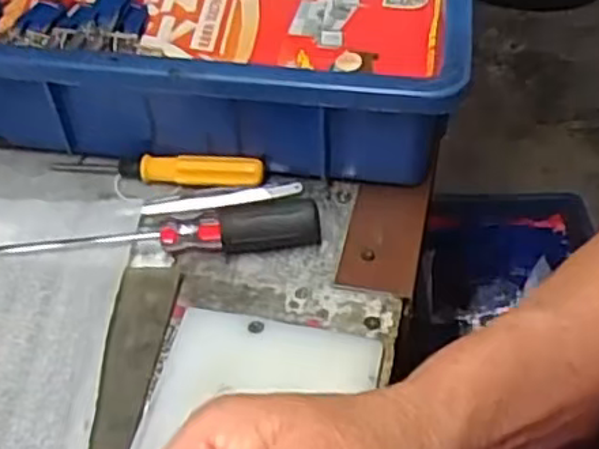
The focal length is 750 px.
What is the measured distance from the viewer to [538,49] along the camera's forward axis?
1.815 meters

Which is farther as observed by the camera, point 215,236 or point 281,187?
point 281,187

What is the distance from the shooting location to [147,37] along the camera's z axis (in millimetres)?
522

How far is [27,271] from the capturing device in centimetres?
37.1

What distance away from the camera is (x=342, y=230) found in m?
0.395

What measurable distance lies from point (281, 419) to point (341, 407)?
0.020 meters

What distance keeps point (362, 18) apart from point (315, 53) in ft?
0.186

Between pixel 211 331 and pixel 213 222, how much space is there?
0.196 ft

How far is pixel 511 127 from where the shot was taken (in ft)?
5.006

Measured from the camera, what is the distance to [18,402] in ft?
1.055

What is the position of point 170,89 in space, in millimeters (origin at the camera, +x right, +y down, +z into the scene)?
(-64, -68, 379)

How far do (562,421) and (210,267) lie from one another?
7.38 inches

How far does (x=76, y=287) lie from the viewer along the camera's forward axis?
36.0 cm

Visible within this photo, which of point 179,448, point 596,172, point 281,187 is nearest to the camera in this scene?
point 179,448

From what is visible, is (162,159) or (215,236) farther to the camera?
(162,159)

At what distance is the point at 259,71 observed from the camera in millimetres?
363

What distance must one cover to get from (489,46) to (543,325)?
1.684 meters

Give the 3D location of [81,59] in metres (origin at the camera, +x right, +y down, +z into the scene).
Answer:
(-0.108, -0.082, 0.375)

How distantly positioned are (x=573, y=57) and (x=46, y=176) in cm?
165.3

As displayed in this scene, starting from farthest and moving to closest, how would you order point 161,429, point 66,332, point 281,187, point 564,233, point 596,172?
point 596,172 > point 564,233 > point 281,187 > point 66,332 > point 161,429

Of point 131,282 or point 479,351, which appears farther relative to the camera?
point 131,282

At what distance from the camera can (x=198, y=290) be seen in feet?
1.219

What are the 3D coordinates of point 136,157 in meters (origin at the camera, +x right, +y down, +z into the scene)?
(-0.093, -0.039, 0.435)
